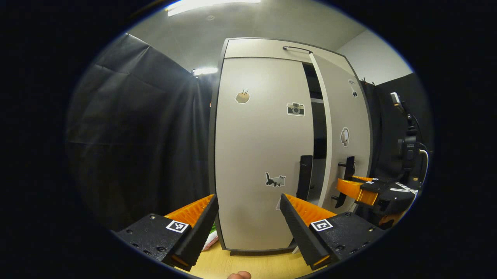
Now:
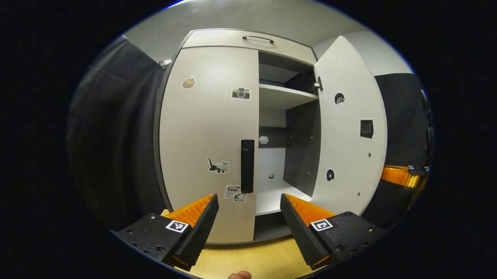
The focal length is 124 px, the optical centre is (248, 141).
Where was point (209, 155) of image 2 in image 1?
[267, 170]
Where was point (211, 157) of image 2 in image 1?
[268, 171]
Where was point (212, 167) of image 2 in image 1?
[269, 181]
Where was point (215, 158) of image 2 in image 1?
[272, 172]
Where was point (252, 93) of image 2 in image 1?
[305, 108]
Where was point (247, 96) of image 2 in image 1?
[301, 111]
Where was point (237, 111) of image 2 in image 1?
[294, 127]
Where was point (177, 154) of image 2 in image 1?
[234, 169]
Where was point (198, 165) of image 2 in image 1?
[255, 179]
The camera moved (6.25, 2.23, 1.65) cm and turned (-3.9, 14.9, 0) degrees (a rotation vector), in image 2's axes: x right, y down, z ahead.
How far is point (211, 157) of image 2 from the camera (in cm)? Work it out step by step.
Same point in image 1: (268, 171)
Lens distortion: too large to triangulate
Depth ~ 28.8 cm
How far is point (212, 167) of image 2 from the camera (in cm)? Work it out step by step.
Same point in image 1: (269, 181)
Lens distortion: too large to triangulate
Depth ~ 29.0 cm
